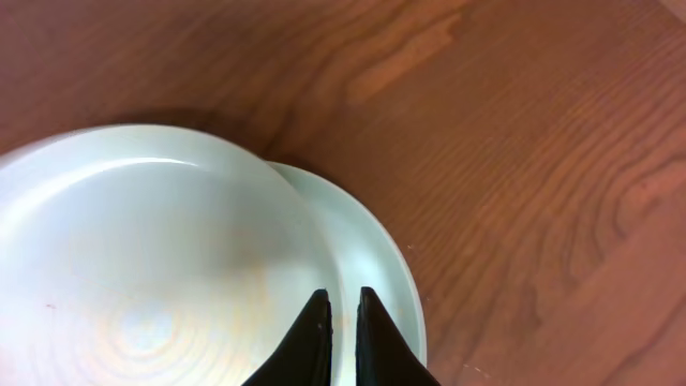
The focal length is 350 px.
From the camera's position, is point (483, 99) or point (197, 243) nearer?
point (197, 243)

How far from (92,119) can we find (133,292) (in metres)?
0.117

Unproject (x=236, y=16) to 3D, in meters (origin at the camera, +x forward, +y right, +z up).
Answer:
(0.251, -0.075, 0.127)

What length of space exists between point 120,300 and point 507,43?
0.309m

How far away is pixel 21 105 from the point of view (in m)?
0.217

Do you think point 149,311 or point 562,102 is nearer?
point 149,311

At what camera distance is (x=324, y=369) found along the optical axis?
72 millimetres

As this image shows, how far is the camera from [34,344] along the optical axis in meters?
0.166

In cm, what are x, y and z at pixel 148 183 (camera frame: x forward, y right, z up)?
(18.3, -10.2, 0.4)

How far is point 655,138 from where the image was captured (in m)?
0.253

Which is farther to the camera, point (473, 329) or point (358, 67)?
point (358, 67)

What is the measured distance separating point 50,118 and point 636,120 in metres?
0.404

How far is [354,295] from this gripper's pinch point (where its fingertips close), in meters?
0.099

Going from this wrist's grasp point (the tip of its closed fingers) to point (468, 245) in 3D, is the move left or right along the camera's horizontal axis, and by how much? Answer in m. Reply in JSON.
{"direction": "right", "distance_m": 0.081}

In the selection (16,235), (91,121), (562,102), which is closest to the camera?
(16,235)

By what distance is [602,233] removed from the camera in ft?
0.748

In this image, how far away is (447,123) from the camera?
0.241 meters

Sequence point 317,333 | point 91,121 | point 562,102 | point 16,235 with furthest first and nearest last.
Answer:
1. point 562,102
2. point 91,121
3. point 16,235
4. point 317,333

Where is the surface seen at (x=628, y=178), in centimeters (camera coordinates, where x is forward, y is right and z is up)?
(24.1, 20.2, 0.9)

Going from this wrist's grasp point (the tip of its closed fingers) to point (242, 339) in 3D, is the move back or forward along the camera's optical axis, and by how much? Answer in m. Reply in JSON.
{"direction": "forward", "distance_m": 0.087}

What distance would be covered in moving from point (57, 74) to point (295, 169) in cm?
17.6

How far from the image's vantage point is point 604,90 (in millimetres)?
261

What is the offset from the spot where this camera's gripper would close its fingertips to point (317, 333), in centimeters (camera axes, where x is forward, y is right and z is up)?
(-2.6, -0.4, 0.6)

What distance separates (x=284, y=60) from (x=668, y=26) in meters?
0.316

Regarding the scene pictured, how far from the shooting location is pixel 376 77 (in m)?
0.246

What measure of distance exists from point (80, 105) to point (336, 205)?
17.8 cm

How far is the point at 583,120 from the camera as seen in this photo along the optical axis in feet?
0.825
